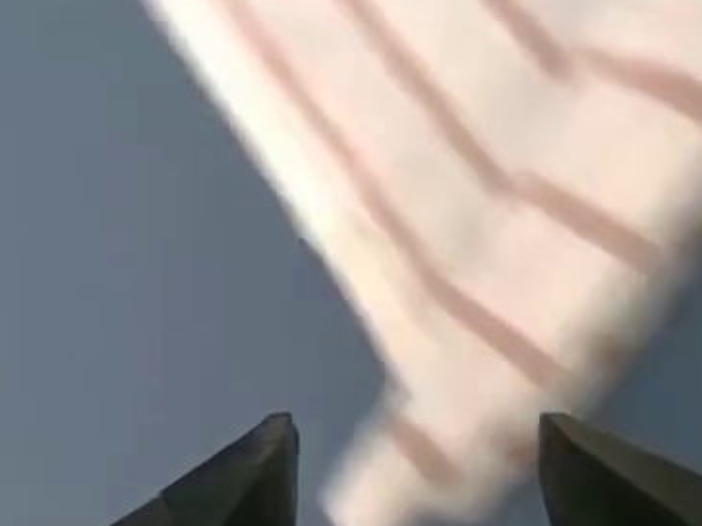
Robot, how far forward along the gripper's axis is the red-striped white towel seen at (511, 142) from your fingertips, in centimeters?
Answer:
9.3 cm.
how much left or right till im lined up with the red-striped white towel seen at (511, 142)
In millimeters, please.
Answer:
Right: 34 mm.
